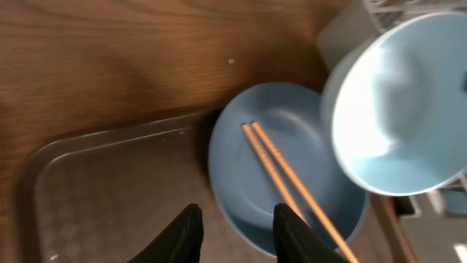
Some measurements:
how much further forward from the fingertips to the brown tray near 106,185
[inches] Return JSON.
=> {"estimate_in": 4.8}
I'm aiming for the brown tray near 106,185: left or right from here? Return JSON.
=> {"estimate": "left"}
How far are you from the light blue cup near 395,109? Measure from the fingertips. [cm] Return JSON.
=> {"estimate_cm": 17.6}
